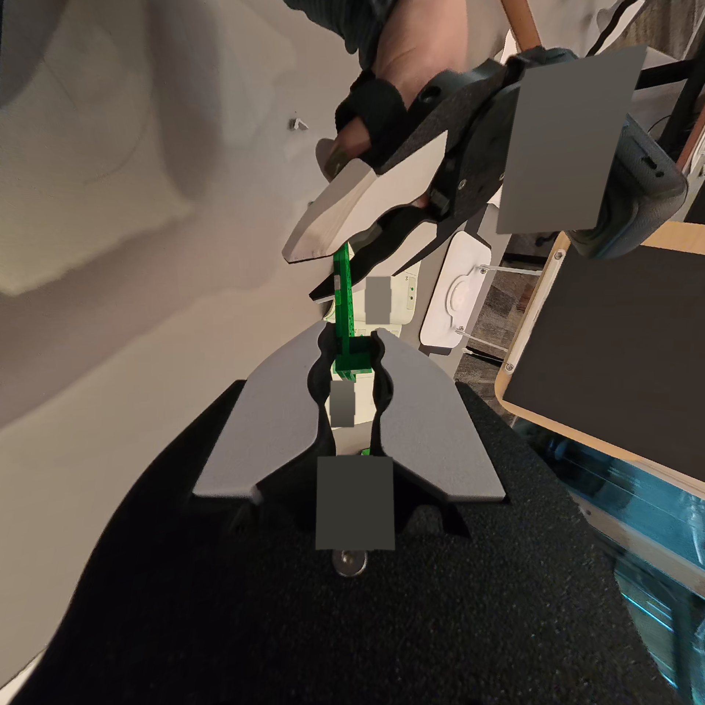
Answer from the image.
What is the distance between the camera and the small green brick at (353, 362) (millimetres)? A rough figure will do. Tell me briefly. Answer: 131 millimeters.
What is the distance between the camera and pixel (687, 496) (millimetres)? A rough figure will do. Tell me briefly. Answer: 2796 millimeters.
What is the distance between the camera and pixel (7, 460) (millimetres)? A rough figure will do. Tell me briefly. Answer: 260 millimeters.
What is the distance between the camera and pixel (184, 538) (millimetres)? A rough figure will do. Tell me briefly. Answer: 55 millimeters.
